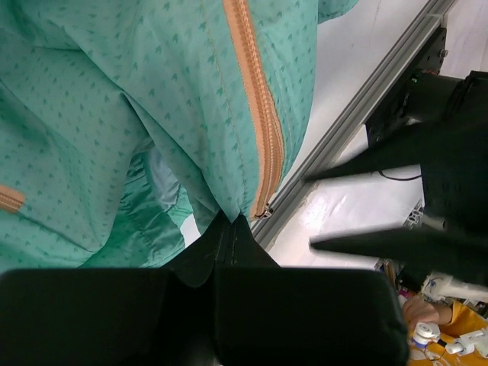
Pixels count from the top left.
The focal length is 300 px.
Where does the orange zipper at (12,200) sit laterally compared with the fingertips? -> 0.105m left
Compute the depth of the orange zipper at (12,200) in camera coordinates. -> Around 0.142m
